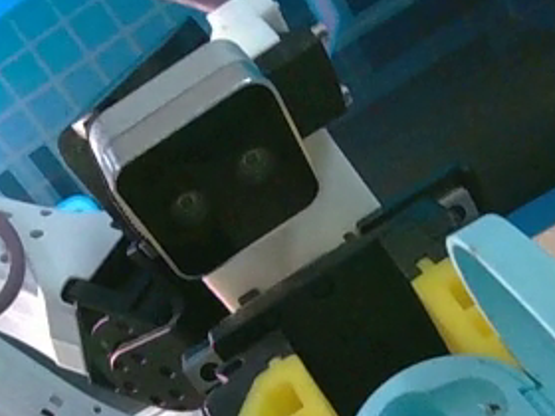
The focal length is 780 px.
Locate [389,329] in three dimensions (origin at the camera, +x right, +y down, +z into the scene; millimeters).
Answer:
(28, 31, 194)

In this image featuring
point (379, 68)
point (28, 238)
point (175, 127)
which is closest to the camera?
point (175, 127)

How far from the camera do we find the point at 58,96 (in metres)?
0.70

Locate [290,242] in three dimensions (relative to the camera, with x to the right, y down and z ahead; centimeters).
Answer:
(0.3, 1.0, 21.2)

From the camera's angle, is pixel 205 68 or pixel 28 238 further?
pixel 28 238

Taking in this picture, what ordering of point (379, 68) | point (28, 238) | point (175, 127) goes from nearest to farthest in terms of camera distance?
point (175, 127) → point (28, 238) → point (379, 68)

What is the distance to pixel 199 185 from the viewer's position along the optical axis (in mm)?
179

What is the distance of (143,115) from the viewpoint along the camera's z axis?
17.7cm

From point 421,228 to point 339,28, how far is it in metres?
0.53

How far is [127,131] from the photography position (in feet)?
0.57

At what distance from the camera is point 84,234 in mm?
350

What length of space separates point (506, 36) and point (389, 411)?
633 mm

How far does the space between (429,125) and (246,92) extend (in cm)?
60.0

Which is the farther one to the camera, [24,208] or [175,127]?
[24,208]

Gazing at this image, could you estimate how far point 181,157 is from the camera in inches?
6.82

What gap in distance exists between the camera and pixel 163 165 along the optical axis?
0.17m

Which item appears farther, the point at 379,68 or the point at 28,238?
the point at 379,68

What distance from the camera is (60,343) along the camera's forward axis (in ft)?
1.12

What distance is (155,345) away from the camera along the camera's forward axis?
0.32 metres

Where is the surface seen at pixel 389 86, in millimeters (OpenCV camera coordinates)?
(101, -109, 733)

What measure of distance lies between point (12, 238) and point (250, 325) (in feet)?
0.60

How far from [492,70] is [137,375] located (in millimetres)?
521

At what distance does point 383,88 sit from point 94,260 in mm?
450
